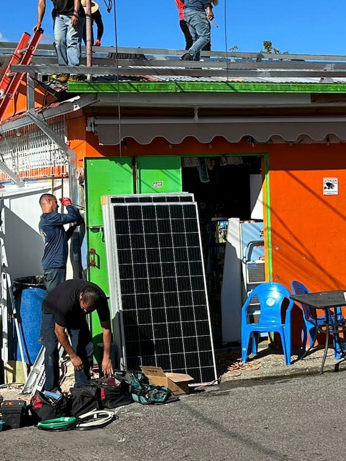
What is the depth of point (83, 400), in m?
7.129
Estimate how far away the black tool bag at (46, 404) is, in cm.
701.2
